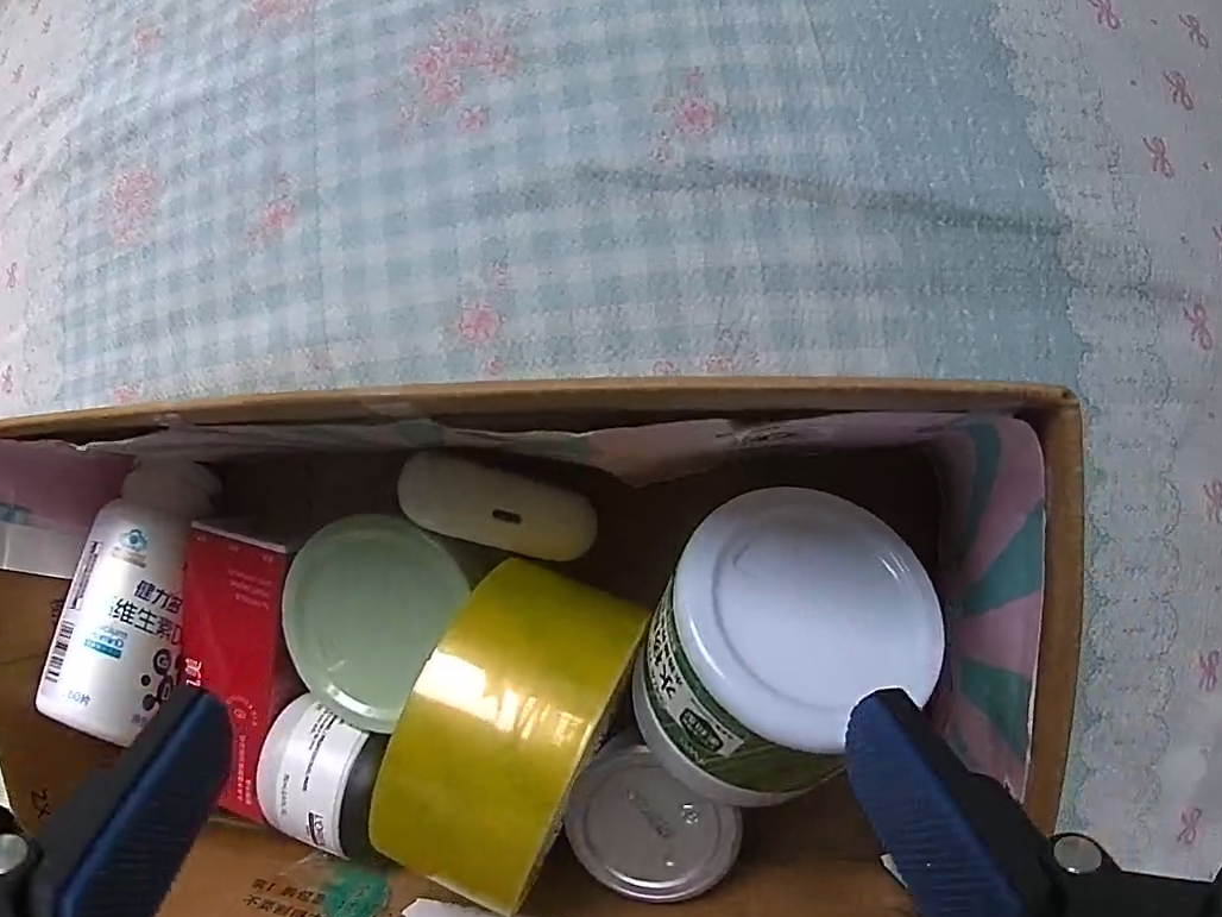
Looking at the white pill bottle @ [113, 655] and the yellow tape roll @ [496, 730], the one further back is the white pill bottle.
